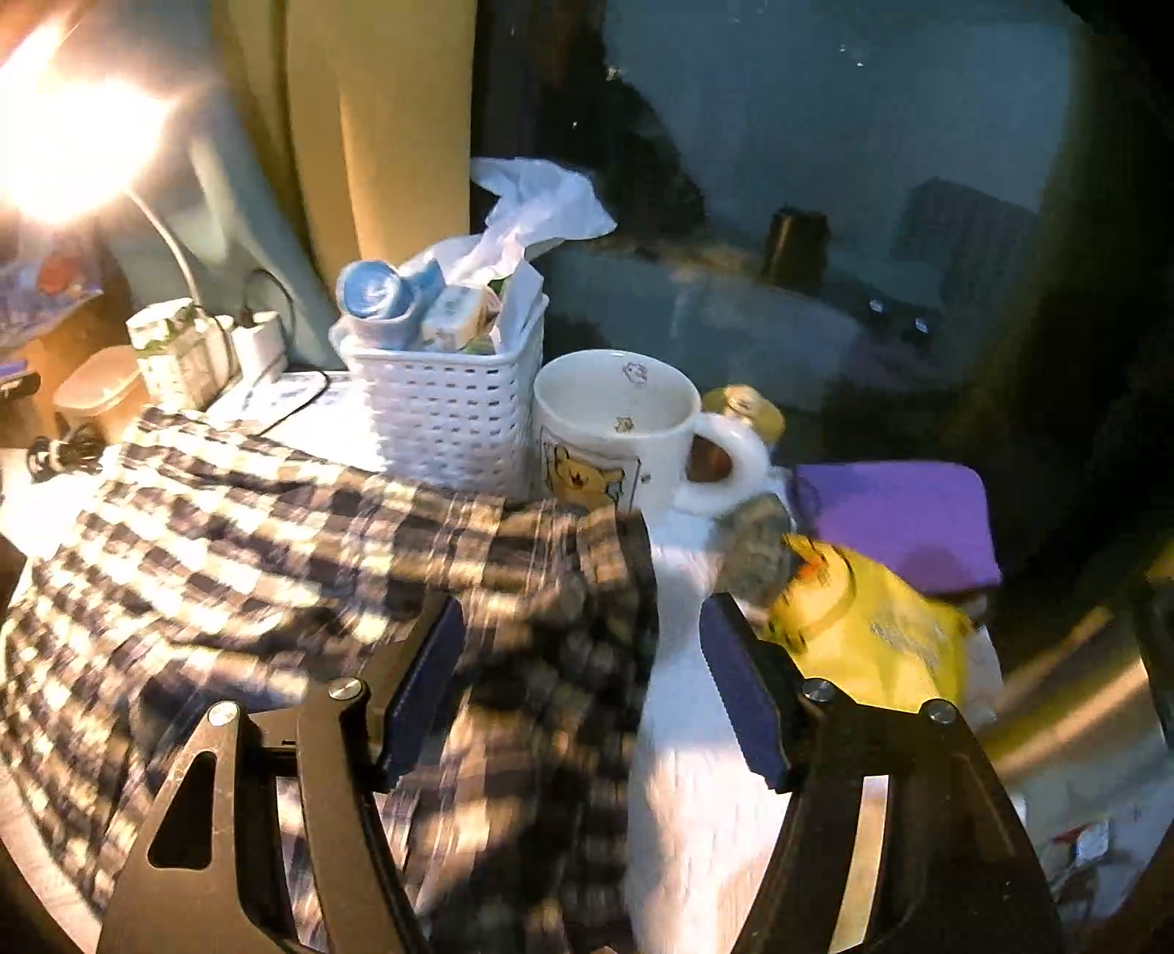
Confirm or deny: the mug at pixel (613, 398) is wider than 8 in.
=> No
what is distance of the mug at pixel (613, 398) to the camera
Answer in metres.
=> 0.286 m
